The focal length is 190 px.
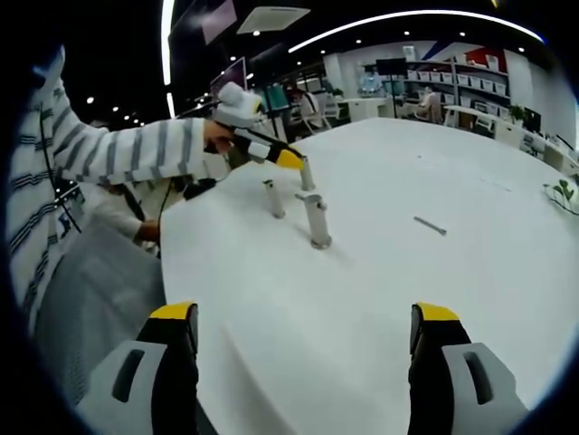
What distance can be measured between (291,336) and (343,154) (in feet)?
1.54

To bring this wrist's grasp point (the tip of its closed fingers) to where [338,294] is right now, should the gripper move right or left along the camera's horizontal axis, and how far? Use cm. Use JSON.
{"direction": "right", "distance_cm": 3.5}

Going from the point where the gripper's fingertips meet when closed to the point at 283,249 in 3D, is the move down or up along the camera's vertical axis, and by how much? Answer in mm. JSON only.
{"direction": "up", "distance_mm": 25}

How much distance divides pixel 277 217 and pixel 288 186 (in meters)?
0.11

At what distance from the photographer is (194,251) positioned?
0.948 feet

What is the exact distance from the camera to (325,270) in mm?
206

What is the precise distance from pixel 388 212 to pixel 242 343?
0.25 m

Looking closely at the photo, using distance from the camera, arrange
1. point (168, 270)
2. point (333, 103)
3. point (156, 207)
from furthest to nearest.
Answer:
point (333, 103), point (156, 207), point (168, 270)

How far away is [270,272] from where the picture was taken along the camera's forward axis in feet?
0.72

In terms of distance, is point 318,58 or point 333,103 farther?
point 318,58

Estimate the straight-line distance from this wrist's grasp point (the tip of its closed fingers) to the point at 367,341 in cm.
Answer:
6.7

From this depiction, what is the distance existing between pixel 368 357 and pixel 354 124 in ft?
3.18

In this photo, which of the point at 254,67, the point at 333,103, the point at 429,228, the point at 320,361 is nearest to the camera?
the point at 320,361

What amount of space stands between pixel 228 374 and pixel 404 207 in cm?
30.6

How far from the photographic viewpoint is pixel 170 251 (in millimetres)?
306

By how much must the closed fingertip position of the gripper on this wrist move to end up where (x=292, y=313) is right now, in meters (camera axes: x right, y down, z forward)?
(-0.011, 0.027, 0.046)

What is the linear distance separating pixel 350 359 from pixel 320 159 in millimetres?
465

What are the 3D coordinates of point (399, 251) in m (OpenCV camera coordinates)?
(0.116, 0.035, 0.200)

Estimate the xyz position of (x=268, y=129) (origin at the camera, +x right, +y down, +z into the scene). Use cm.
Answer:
(-35.8, -106.0, 200.5)

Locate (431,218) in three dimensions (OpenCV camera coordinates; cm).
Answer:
(18.7, -0.4, 22.4)

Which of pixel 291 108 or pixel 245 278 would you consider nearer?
pixel 245 278

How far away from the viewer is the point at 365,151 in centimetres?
48.7

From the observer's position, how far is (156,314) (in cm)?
7.3

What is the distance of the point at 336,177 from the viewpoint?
38.8 cm

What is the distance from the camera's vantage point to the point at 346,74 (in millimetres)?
4226

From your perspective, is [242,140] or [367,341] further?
[242,140]

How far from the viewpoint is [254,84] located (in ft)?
5.40
